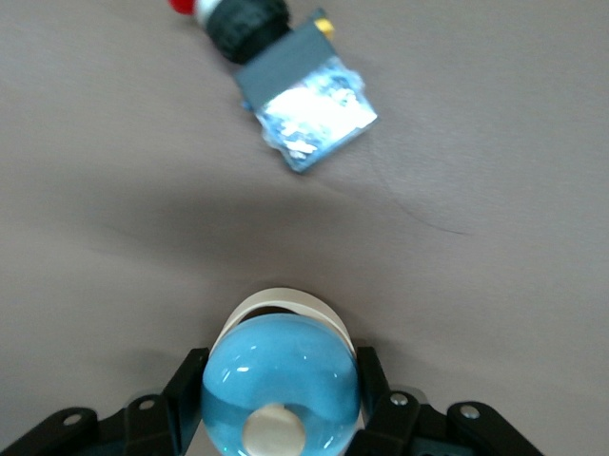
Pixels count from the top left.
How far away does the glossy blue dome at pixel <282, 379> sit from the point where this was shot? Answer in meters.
0.116
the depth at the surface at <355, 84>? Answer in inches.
4.7
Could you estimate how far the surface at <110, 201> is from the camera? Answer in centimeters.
15.3
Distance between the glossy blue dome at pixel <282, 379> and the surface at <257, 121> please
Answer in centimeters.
9.7
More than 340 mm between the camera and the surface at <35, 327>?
no
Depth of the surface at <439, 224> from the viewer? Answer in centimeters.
15.0
